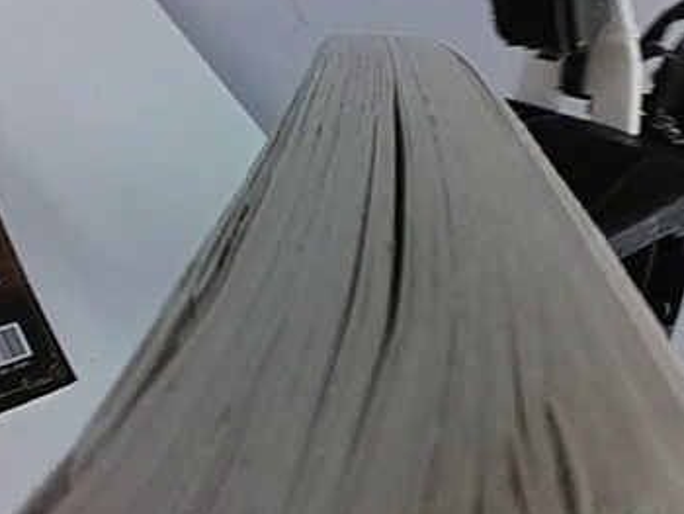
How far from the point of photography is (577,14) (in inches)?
7.53

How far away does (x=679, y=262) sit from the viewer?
0.177 metres

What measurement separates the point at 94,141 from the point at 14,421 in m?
0.251

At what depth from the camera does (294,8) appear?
67.4cm

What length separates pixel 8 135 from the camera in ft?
1.472

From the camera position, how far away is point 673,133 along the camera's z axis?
24.8cm

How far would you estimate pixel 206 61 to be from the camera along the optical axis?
0.700 metres

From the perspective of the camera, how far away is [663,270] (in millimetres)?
180

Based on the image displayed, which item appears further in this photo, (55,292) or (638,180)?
(55,292)

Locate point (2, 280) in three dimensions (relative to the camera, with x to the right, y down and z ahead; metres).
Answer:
(-0.213, 0.014, 0.381)

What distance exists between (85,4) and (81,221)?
25.8cm

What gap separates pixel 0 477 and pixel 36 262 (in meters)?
0.150

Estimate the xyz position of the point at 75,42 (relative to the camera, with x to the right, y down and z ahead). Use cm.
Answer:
(-24.5, -19.4, 55.4)

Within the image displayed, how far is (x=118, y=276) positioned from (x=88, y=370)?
0.084m

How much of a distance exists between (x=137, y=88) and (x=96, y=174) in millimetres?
128

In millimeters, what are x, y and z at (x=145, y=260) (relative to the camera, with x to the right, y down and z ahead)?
(-151, 3, 497)

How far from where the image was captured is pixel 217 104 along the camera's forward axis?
2.221ft

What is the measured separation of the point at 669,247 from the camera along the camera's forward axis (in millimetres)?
175

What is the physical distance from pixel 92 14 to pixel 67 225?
0.845ft
